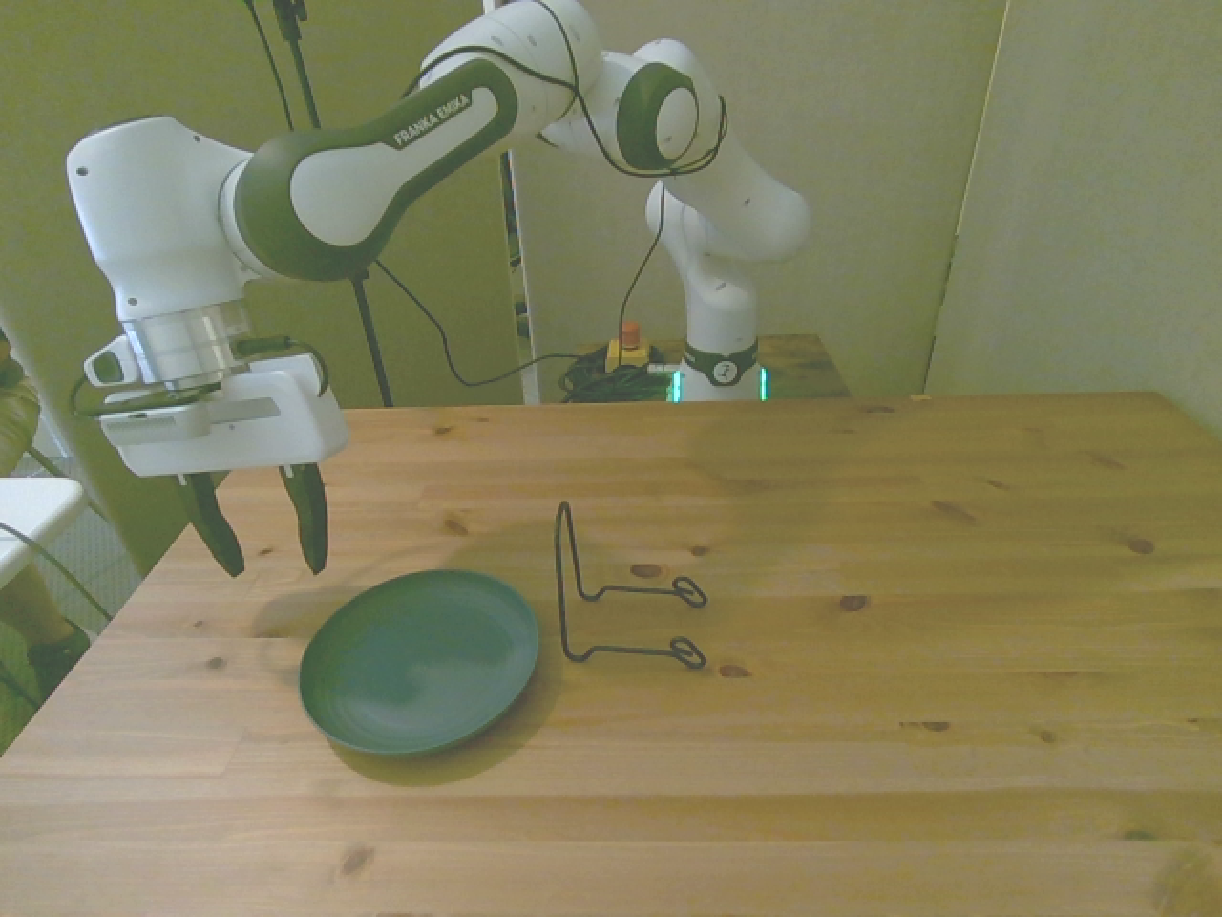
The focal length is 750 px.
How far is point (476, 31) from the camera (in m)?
0.642
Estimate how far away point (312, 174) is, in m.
0.491
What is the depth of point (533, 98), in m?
0.674
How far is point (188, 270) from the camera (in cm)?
52.9
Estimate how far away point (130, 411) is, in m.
0.596
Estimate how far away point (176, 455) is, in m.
0.596
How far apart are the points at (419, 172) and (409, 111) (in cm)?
4.3
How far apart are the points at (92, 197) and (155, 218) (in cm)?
3.9
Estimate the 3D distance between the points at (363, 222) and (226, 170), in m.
0.132
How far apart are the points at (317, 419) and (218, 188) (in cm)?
18.6
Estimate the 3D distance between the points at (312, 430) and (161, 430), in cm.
14.0
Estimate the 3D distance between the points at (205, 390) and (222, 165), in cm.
16.8
